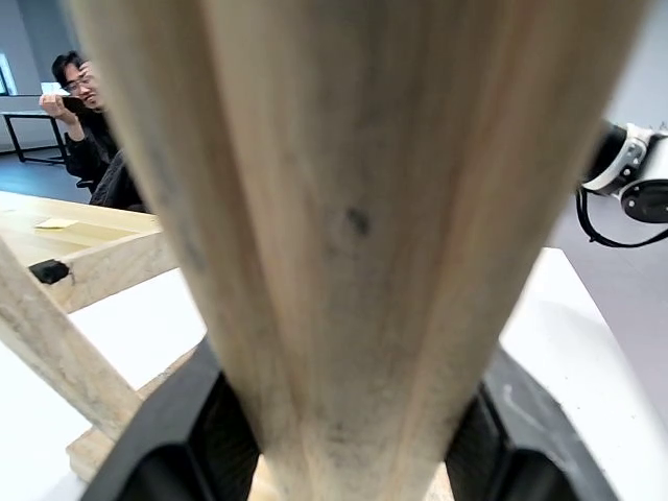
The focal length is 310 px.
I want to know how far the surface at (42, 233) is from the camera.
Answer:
~56.0 centimetres
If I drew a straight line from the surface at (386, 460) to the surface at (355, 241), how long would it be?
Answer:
~5.2 centimetres
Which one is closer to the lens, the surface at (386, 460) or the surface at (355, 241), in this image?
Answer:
the surface at (355, 241)
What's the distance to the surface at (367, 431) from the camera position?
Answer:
~6.0 centimetres
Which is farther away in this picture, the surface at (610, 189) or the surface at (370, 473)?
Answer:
the surface at (610, 189)
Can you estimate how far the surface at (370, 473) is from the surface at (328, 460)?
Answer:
~1.0 centimetres
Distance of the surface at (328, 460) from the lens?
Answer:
~6.7 centimetres
